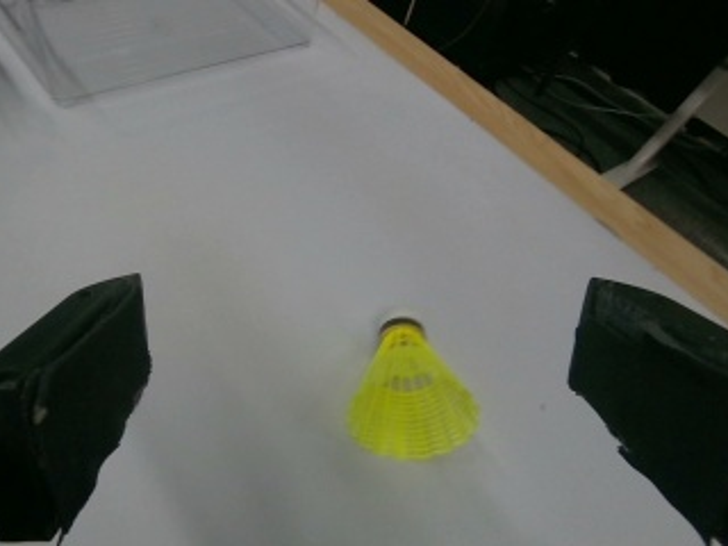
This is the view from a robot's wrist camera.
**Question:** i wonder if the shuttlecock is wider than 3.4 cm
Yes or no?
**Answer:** yes

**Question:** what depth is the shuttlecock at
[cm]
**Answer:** ~26.3 cm

